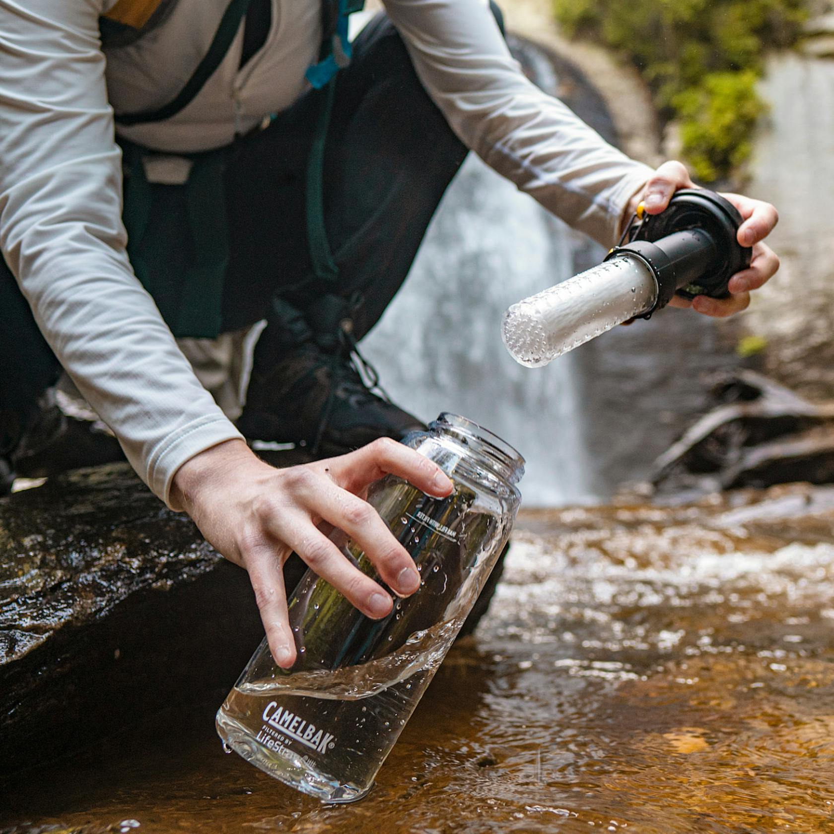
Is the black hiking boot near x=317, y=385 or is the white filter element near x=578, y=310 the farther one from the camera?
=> The black hiking boot.
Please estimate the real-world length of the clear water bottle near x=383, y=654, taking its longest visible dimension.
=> 20.6 centimetres.
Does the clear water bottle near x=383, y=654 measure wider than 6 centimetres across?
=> Yep.
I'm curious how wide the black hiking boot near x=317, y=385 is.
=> 11.3 centimetres.
